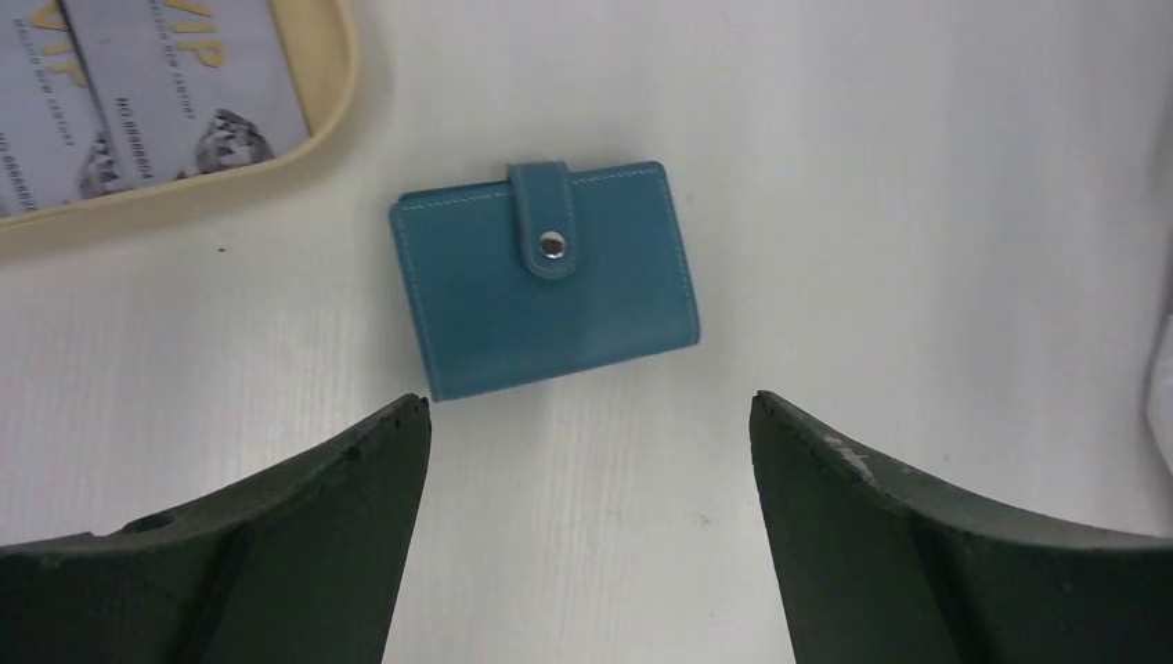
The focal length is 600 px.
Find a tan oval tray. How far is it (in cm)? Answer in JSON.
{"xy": [324, 68], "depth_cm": 20.1}
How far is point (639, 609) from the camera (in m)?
0.250
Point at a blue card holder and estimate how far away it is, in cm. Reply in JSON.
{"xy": [544, 263], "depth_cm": 21.0}
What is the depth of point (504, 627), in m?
0.234
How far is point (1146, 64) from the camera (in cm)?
32.9
